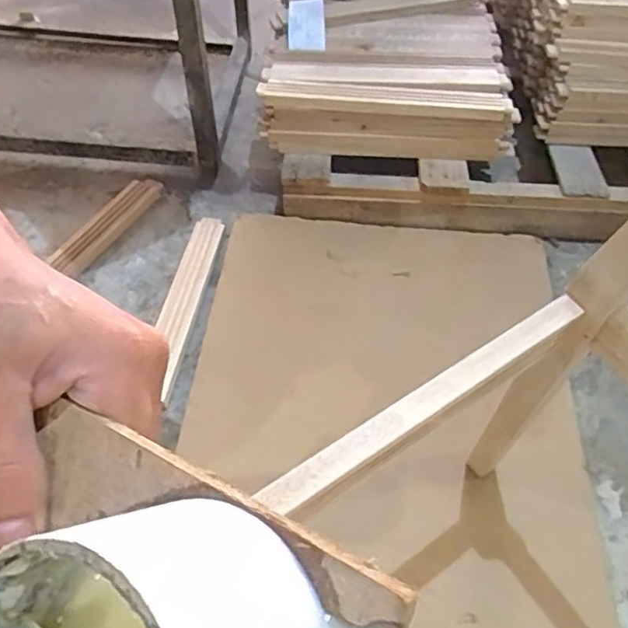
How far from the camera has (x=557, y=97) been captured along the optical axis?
1142 millimetres

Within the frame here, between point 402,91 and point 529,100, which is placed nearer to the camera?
point 402,91

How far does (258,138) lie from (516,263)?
0.642 metres

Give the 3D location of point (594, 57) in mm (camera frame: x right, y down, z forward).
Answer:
(545, -498, 1125)

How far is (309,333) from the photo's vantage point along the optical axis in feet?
3.638

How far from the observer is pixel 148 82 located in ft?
5.241

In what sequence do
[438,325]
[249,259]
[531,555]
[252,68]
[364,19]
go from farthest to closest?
[252,68]
[364,19]
[249,259]
[438,325]
[531,555]

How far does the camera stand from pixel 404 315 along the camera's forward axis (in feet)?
3.543

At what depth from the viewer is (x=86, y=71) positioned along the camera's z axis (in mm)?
1646

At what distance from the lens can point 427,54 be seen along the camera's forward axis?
1.198 meters

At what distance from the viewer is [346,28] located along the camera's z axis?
1300mm

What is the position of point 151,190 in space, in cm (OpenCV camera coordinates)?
(-33.1, -25.8, 128.4)

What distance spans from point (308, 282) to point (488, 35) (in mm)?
663

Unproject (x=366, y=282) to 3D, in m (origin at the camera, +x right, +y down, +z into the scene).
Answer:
(0.097, -0.059, 1.121)

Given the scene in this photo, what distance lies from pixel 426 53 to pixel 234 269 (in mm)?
581

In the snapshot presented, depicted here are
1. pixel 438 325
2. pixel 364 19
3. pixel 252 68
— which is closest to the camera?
pixel 438 325

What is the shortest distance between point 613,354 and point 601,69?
2.686 feet

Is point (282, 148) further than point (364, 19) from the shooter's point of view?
No

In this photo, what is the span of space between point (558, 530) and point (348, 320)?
0.468 meters

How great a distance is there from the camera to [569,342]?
57.0 cm

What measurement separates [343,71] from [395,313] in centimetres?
48.0

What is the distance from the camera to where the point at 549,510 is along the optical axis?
0.880 m

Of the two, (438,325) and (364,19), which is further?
(364,19)
